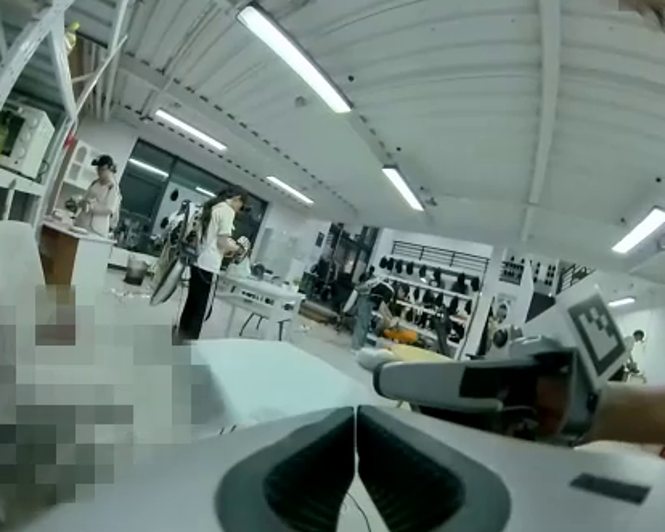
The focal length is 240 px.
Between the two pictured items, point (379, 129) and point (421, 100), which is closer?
point (421, 100)

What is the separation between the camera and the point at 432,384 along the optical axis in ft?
0.408

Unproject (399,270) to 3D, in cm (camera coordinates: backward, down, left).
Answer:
(-447.4, 8.1, -126.3)

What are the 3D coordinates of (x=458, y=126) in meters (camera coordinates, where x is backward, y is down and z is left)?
(-2.129, -1.461, -1.255)

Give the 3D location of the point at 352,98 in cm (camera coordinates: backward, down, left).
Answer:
(-233.5, -179.2, -18.8)

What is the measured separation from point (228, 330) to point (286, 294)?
931 millimetres

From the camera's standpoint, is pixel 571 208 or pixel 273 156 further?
pixel 273 156

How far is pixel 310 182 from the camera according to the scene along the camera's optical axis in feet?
15.993

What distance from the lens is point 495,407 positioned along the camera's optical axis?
109 millimetres

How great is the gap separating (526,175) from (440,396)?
10.886 ft

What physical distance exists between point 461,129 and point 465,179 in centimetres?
98.9

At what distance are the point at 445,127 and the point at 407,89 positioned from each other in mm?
599

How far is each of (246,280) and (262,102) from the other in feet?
7.705

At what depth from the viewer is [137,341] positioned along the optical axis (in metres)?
1.711

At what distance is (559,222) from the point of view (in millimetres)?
2704

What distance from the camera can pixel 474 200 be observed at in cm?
333.6

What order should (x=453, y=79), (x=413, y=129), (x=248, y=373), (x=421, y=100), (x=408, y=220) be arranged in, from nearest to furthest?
(x=248, y=373)
(x=453, y=79)
(x=421, y=100)
(x=413, y=129)
(x=408, y=220)

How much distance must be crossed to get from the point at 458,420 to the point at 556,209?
389.8 cm

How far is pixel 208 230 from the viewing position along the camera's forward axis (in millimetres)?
1764

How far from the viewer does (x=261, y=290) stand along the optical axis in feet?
6.396

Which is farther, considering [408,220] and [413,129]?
[408,220]

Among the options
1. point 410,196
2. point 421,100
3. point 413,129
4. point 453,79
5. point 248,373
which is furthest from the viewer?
point 410,196

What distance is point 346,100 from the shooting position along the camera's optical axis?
6.319ft
